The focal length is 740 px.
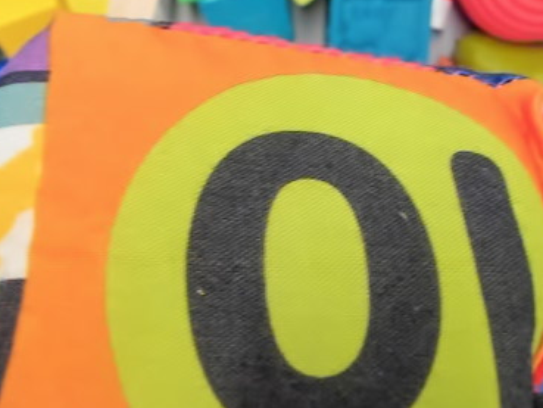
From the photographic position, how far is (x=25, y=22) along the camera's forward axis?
1.379 ft

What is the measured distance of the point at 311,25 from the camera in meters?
0.46

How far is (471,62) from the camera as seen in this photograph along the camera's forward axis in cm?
43.0

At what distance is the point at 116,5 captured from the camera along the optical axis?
40.7 centimetres

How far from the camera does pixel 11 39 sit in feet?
1.40

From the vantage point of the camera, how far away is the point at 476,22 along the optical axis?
42.3cm

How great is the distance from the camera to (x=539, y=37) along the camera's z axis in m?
0.41

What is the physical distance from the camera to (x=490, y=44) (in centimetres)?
42.6
